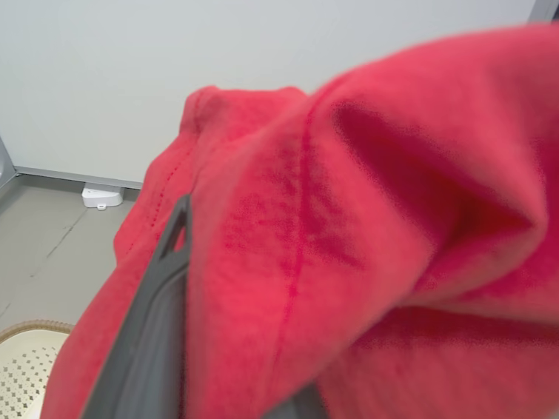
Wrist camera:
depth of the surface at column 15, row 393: 44.4 cm
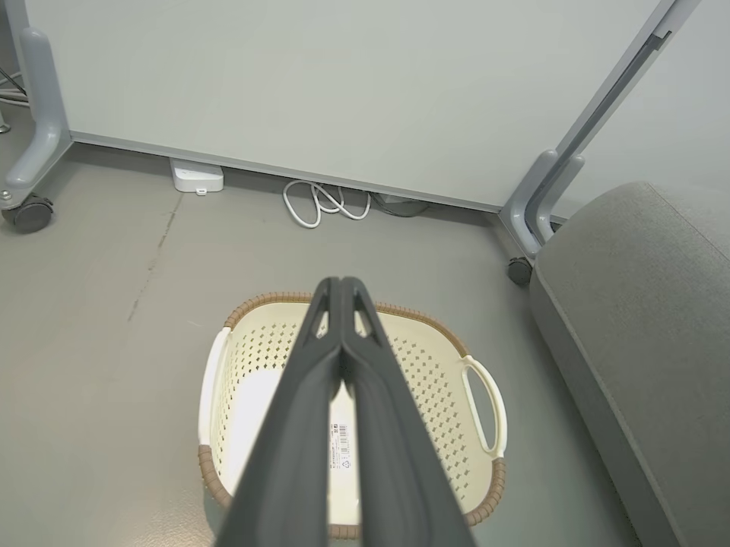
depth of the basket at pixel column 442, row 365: 48.0 cm
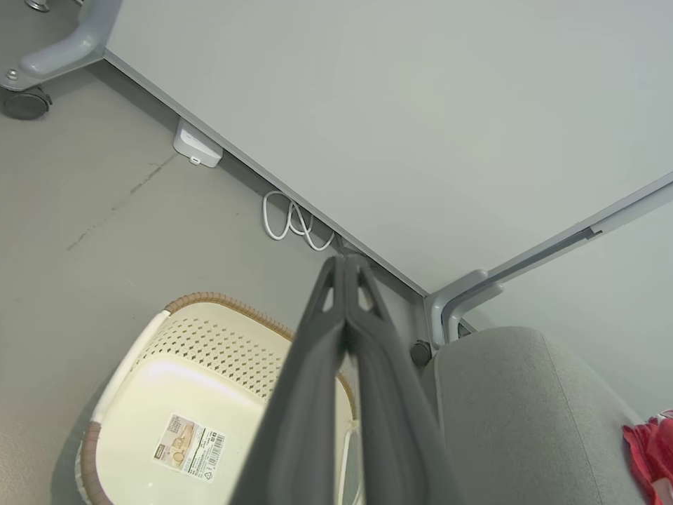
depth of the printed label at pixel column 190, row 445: 45.1 cm
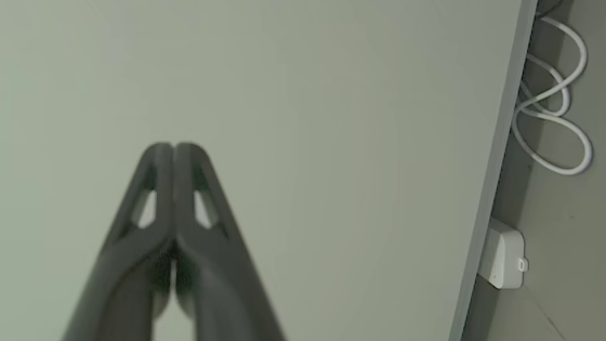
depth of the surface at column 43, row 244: 72.8 cm
